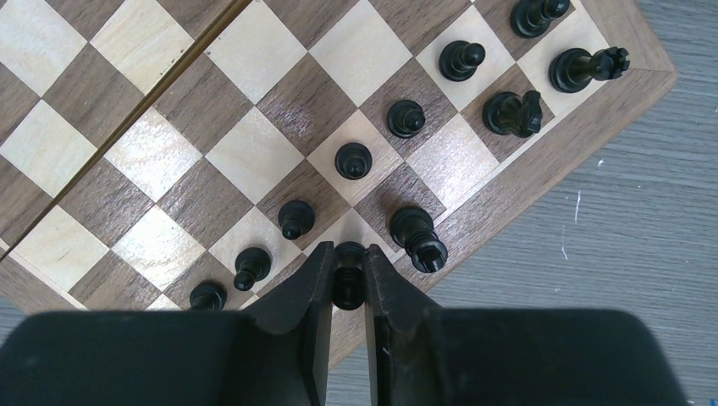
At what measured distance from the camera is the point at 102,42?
0.14 metres

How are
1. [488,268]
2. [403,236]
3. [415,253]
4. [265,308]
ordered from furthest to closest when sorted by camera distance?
[488,268] → [403,236] → [415,253] → [265,308]

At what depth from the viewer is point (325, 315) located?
0.10m

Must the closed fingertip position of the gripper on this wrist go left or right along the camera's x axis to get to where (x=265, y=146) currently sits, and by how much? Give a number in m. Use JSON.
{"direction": "left", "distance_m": 0.035}

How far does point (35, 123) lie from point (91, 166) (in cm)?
2.6

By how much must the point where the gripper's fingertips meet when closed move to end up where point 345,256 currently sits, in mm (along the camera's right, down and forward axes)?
(-1, 2, 4)

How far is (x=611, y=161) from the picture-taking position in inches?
7.44

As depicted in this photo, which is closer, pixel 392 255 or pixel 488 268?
pixel 392 255

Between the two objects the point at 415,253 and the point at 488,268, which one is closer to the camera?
the point at 415,253

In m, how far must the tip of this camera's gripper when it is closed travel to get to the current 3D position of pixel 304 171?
0.04

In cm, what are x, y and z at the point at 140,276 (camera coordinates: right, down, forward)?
(-9.7, 3.1, 16.6)

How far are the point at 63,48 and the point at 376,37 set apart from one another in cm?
12.3

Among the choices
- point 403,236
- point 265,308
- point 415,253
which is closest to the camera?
point 265,308

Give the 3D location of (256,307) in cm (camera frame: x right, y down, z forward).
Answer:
(-2.2, 2.3, 8.3)

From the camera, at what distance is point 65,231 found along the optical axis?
0.522ft

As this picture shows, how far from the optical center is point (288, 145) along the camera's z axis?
15.5 cm

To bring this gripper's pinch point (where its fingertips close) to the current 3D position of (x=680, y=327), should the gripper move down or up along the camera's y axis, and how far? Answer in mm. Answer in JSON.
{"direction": "down", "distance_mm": 53}

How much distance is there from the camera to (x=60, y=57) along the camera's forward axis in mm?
143

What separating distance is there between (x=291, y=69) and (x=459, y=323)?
0.449 feet

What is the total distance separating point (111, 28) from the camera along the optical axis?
14.1 centimetres

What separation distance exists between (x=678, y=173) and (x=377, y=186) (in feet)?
0.54

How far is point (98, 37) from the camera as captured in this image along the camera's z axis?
0.465 feet

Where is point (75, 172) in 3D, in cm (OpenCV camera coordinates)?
(-11.8, -1.5, 15.3)

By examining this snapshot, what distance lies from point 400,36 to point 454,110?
37 mm

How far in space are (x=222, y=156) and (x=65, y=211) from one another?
0.07 metres

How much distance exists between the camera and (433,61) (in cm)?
15.0

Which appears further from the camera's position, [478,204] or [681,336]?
[681,336]
